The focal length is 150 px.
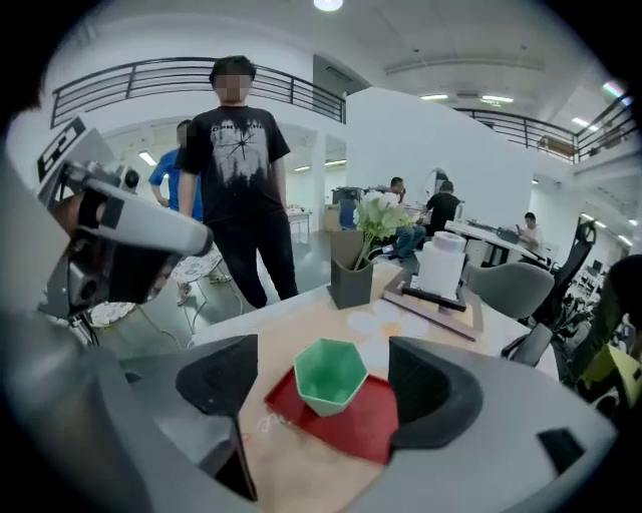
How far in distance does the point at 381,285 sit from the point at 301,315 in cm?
24.0

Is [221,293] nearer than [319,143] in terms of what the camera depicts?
Yes

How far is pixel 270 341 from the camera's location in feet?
0.79

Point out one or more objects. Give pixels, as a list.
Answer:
- tray (362, 424)
- cup (330, 373)

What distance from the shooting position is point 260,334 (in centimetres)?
25.3

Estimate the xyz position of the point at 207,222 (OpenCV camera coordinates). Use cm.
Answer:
(-50.6, -16.0, 57.0)

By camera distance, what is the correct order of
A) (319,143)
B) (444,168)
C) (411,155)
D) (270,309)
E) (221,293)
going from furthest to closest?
(319,143) > (411,155) > (444,168) > (221,293) > (270,309)

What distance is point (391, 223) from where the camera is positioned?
32.9 cm

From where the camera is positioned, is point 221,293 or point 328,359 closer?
point 328,359

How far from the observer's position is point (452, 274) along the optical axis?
0.26 metres

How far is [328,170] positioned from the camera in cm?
373.0

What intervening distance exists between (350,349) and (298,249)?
242.4 cm

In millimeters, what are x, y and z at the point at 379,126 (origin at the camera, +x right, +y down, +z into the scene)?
(1191, -2709, 2397)

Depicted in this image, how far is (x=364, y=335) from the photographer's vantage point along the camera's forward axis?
25.8 cm

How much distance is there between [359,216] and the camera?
39.6 cm

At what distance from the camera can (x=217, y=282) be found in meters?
1.50

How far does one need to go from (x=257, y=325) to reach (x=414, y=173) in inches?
127.23

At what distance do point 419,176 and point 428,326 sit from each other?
302.5cm
